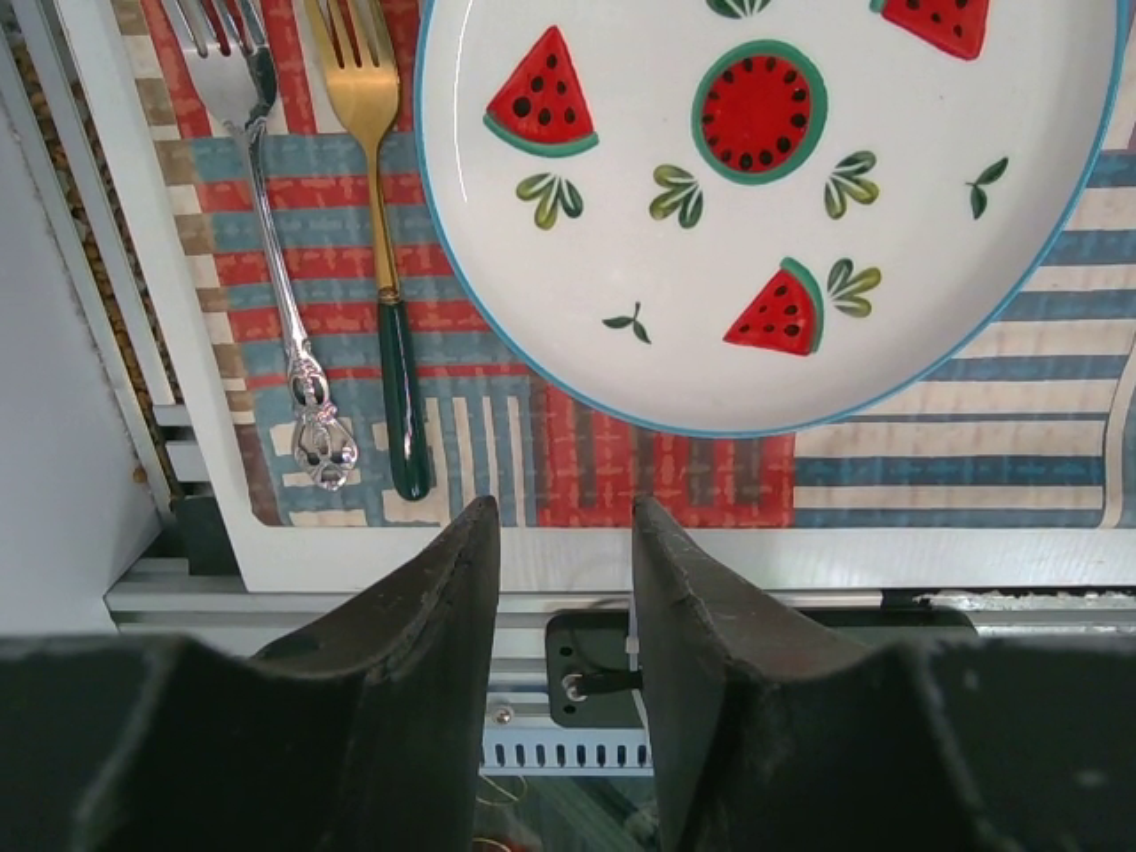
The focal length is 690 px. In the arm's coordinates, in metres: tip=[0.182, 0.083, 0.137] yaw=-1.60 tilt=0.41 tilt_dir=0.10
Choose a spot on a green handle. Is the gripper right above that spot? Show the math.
Green handle: pixel (400, 380)
Where the gripper would land: (583, 338)
Offset right in the image ≈ -0.070 m
Offset up in the image ≈ -0.018 m
Image right, in the arm's axes = (cos(yaw), sin(yaw)) = (cos(-1.60), sin(-1.60)) = (-0.029, -1.000)
Image up, in the arm's axes = (-sin(yaw), cos(yaw)) = (1.000, -0.029)
Move = offset right · image right + offset up · image up = -0.070 · (-0.029, -1.000) + (-0.018) · (1.000, -0.029) = (-0.016, 0.071) m
Target = tip + move = (0.182, 0.083) + (-0.016, 0.071) = (0.166, 0.154) m
Distance to move = √((-0.016)² + 0.071²) = 0.073 m
Lined up (within 0.02 m)? 0.073 ≥ 0.02, so no
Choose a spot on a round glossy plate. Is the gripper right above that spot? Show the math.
Round glossy plate: pixel (732, 213)
Where the gripper would land: (583, 338)
Offset right in the image ≈ 0.050 m
Offset up in the image ≈ 0.043 m
Image right, in the arm's axes = (cos(yaw), sin(yaw)) = (cos(-1.60), sin(-1.60)) = (-0.029, -1.000)
Image up, in the arm's axes = (-sin(yaw), cos(yaw)) = (1.000, -0.029)
Move = offset right · image right + offset up · image up = 0.050 · (-0.029, -1.000) + 0.043 · (1.000, -0.029) = (0.042, -0.051) m
Target = tip + move = (0.182, 0.083) + (0.042, -0.051) = (0.224, 0.032) m
Distance to move = √(0.042² + (-0.051)²) = 0.066 m
Lined up (within 0.02 m)? 0.066 ≥ 0.02, so no
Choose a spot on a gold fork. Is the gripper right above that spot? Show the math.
Gold fork: pixel (352, 78)
Where the gripper would land: (583, 338)
Offset right in the image ≈ -0.074 m
Offset up in the image ≈ 0.085 m
Image right, in the arm's axes = (cos(yaw), sin(yaw)) = (cos(-1.60), sin(-1.60)) = (-0.029, -1.000)
Image up, in the arm's axes = (-sin(yaw), cos(yaw)) = (1.000, -0.029)
Move = offset right · image right + offset up · image up = -0.074 · (-0.029, -1.000) + 0.085 · (1.000, -0.029) = (0.087, 0.072) m
Target = tip + move = (0.182, 0.083) + (0.087, 0.072) = (0.269, 0.155) m
Distance to move = √(0.087² + 0.072²) = 0.113 m
Lined up (within 0.02 m)? 0.113 ≥ 0.02, so no
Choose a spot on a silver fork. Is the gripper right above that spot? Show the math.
Silver fork: pixel (235, 80)
Where the gripper would land: (583, 338)
Offset right in the image ≈ -0.112 m
Offset up in the image ≈ 0.086 m
Image right, in the arm's axes = (cos(yaw), sin(yaw)) = (cos(-1.60), sin(-1.60)) = (-0.029, -1.000)
Image up, in the arm's axes = (-sin(yaw), cos(yaw)) = (1.000, -0.029)
Move = offset right · image right + offset up · image up = -0.112 · (-0.029, -1.000) + 0.086 · (1.000, -0.029) = (0.089, 0.110) m
Target = tip + move = (0.182, 0.083) + (0.089, 0.110) = (0.271, 0.193) m
Distance to move = √(0.089² + 0.110²) = 0.141 m
Lined up (within 0.02 m)? 0.141 ≥ 0.02, so no
